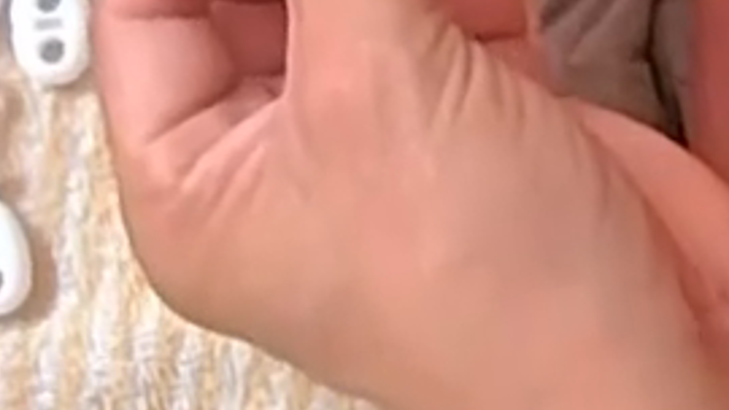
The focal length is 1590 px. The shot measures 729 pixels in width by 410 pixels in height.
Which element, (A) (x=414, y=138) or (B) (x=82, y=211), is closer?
(A) (x=414, y=138)

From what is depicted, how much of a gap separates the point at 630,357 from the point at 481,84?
1.75 inches

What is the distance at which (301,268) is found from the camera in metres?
0.243

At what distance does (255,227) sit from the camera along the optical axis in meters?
0.248

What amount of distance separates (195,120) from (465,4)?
2.08 inches

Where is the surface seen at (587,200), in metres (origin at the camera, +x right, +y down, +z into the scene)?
(0.032, -0.001, 0.231)

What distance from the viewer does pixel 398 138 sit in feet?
0.754

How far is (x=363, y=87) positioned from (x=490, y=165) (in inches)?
0.86

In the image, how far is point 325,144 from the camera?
23.5cm

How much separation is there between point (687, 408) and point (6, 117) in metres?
0.149

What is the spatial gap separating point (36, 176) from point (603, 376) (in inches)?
5.18

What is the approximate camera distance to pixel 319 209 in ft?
0.783

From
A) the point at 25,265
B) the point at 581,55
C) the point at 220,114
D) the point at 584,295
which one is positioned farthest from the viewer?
the point at 581,55

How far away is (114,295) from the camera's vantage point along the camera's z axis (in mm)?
304

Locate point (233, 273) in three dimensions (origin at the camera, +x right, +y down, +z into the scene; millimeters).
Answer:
(-21, 11, 253)

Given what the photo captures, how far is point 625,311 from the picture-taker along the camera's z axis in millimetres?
229

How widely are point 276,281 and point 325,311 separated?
10 millimetres

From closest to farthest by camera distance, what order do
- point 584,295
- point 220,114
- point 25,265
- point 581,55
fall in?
point 584,295 → point 220,114 → point 25,265 → point 581,55

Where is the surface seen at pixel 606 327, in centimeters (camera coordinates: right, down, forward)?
(3.4, 1.7, 22.7)

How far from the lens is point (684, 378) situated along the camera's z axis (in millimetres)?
231

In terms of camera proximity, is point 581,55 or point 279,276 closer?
point 279,276

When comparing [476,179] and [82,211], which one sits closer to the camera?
[476,179]

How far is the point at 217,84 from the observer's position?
26.4cm
